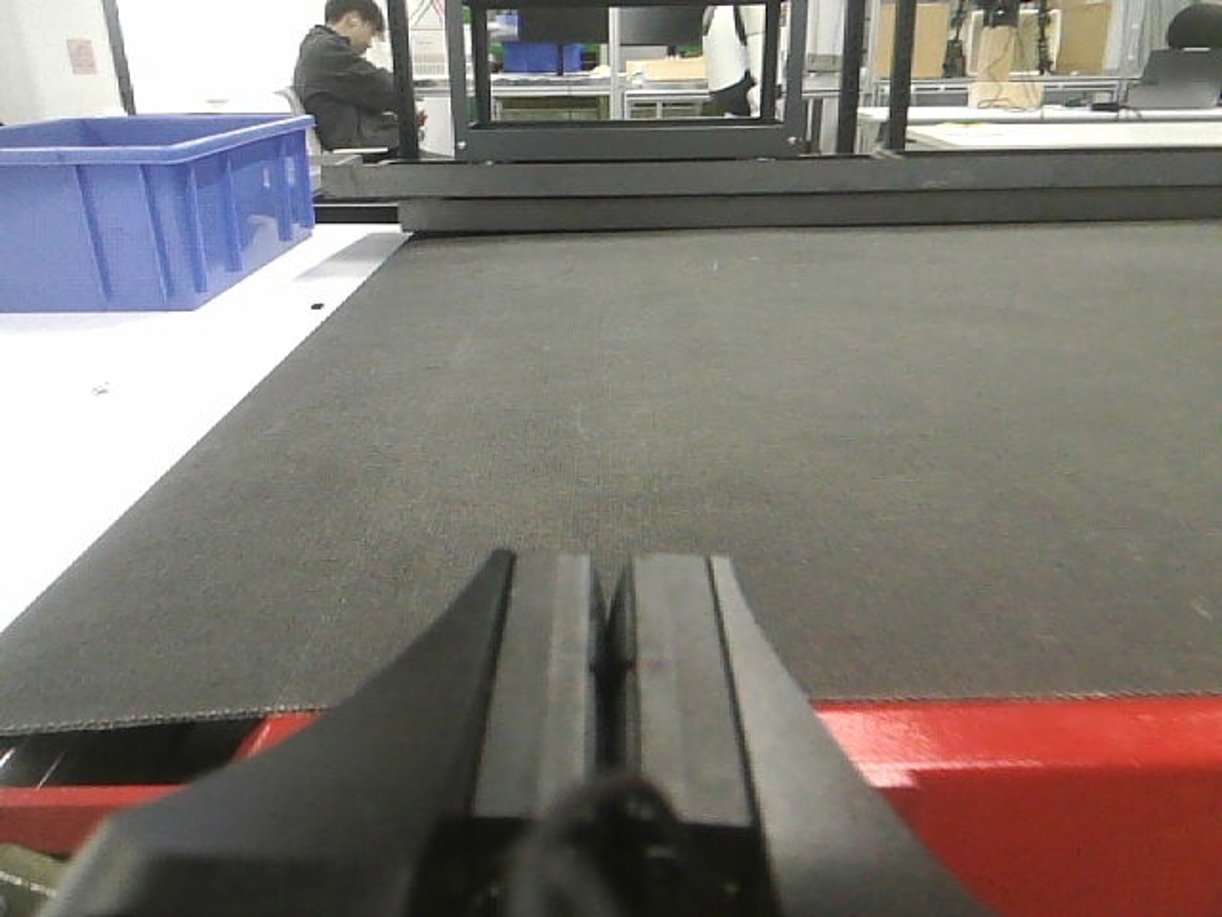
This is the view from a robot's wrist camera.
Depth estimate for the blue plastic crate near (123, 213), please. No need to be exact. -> 92 centimeters or so.
